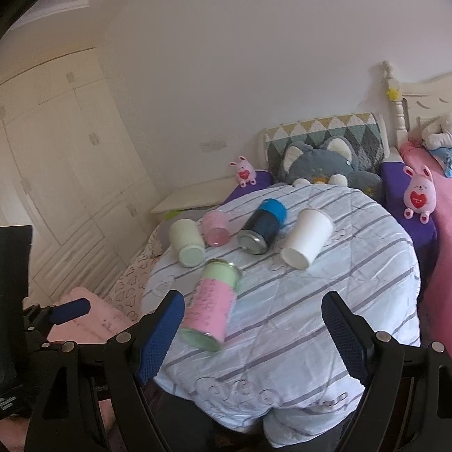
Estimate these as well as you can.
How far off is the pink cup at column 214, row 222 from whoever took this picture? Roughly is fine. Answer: 48 centimetres
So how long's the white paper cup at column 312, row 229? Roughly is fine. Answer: 10 centimetres
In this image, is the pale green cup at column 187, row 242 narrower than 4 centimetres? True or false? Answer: false
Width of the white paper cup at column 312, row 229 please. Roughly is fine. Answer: 6 centimetres
